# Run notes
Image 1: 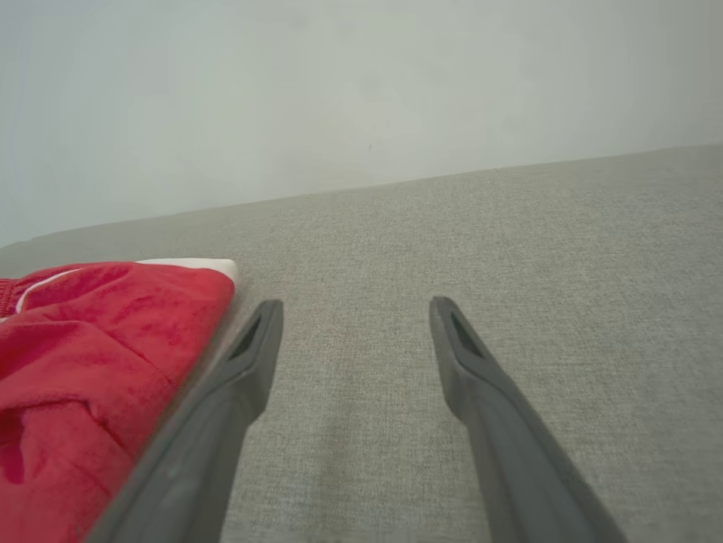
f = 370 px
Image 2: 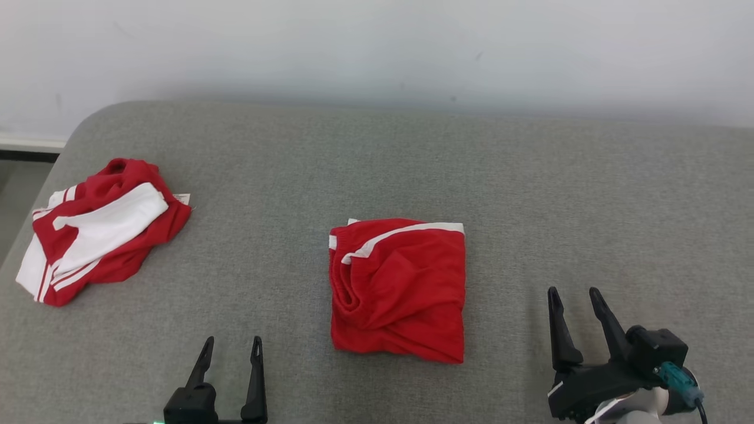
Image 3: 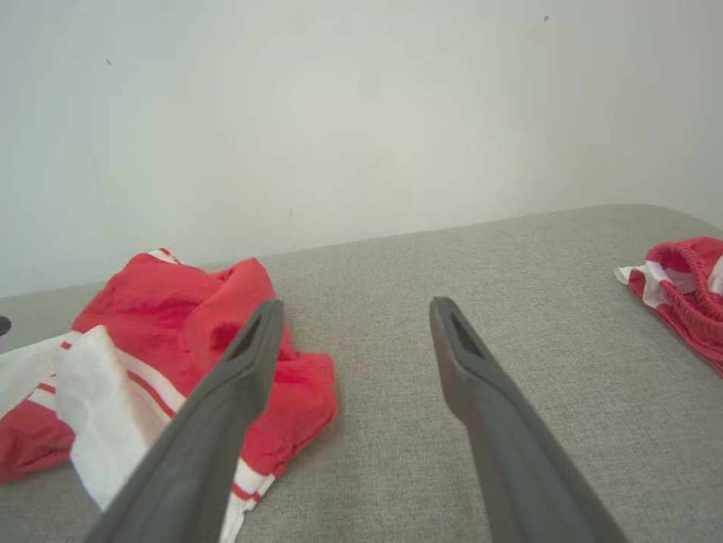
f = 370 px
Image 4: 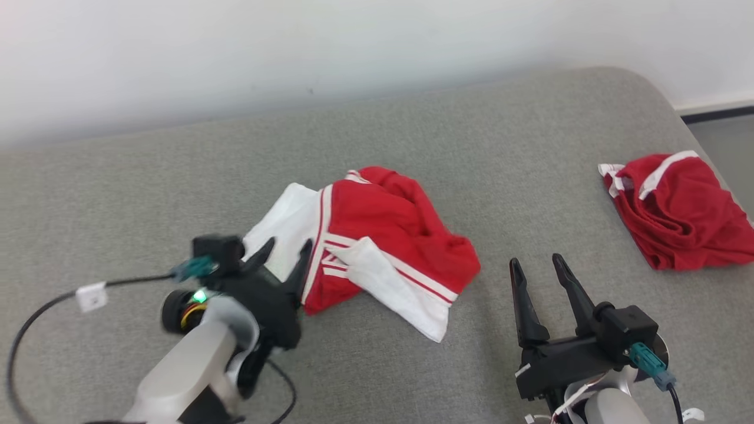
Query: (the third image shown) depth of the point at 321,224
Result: 61.0 cm.
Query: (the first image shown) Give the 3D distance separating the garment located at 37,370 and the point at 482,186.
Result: 32.1 cm.
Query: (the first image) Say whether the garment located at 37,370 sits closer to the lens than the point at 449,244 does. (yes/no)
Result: Yes.
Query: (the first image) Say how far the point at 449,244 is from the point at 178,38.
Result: 50.2 cm.
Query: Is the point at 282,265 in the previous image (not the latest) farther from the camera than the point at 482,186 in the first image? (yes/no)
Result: Yes.
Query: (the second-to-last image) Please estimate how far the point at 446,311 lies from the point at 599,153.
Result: 58.6 cm.
